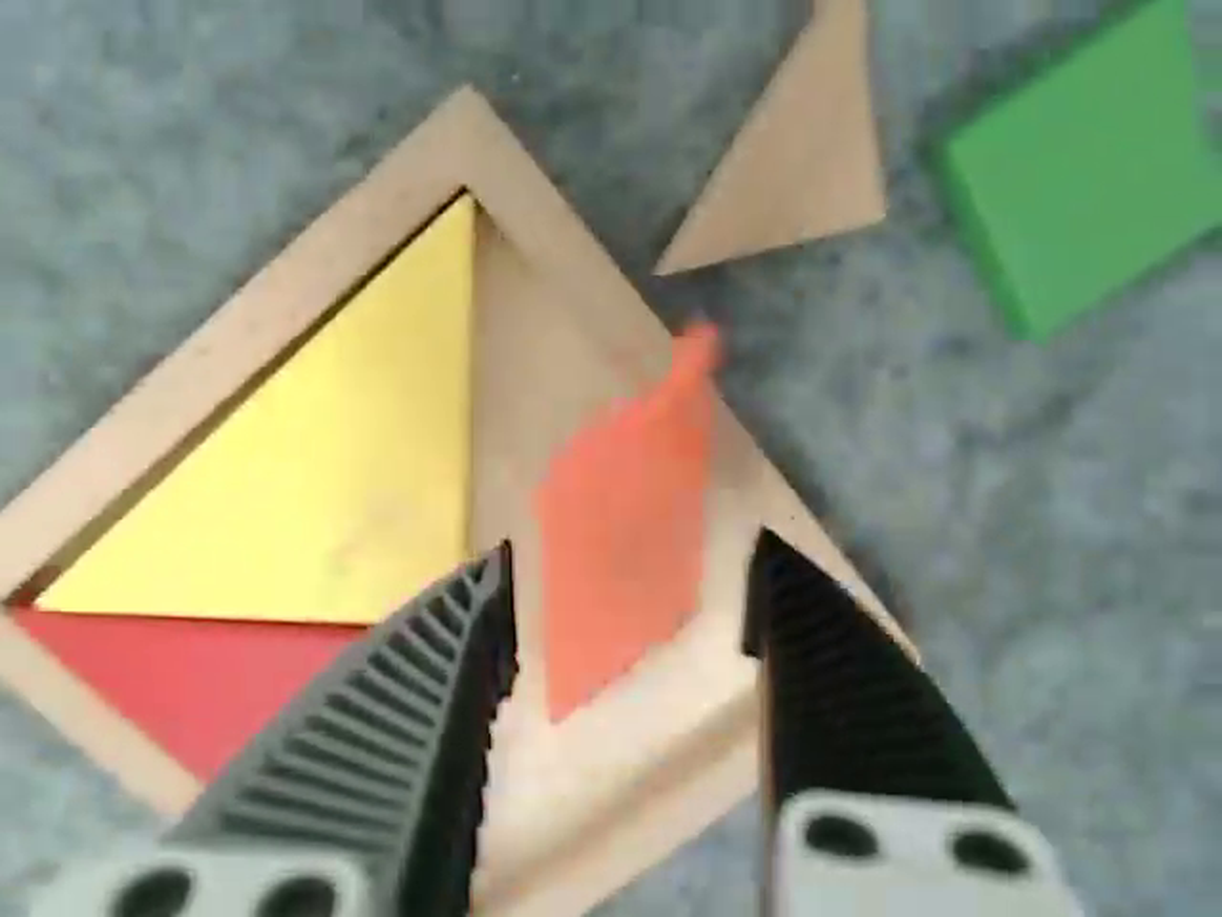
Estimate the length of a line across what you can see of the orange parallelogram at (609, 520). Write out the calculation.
True size ≈ 2.8 cm
Edges: (537, 515), (705, 528)
Apparent size = sqrt((705 - 537)^2 + (528 - 515)^2) = 169 px
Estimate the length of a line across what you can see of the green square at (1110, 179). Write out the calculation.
True size ≈ 3.4 cm
Edges: (1043, 69), (1162, 262)
Apparent size = sqrt((1162 - 1043)^2 + (262 - 69)^2) = 227 px
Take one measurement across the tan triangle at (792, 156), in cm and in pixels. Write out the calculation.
True size ≈ 2.5 cm
Edges: (743, 126), (885, 212)
Apparent size = sqrt((885 - 743)^2 + (212 - 126)^2) = 166 px
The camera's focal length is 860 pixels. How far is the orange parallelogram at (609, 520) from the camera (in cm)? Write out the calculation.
Distance from the camera = focal length * true size / apparent size = 860 * 2.8 / 169 = 14.2 cm
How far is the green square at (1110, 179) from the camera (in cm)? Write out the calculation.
Distance from the camera = focal length * true size / apparent size = 860 * 3.4 / 227 = 12.9 cm
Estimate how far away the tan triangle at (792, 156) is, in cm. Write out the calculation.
Distance from the camera = focal length * true size / apparent size = 860 * 2.5 / 166 = 13.0 cm
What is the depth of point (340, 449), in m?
0.131
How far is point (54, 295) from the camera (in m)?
0.129
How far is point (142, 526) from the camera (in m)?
0.133
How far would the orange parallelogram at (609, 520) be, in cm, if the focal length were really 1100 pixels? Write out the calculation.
Distance from the camera = focal length * true size / apparent size = 1100 * 2.8 / 169 = 18.2 cm
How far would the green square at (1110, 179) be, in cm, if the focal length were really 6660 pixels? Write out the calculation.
Distance from the camera = focal length * true size / apparent size = 6660 * 3.4 / 227 = 99.8 cm
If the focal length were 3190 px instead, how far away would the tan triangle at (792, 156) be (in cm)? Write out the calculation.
Distance from the camera = focal length * true size / apparent size = 3190 * 2.5 / 166 = 48.0 cm
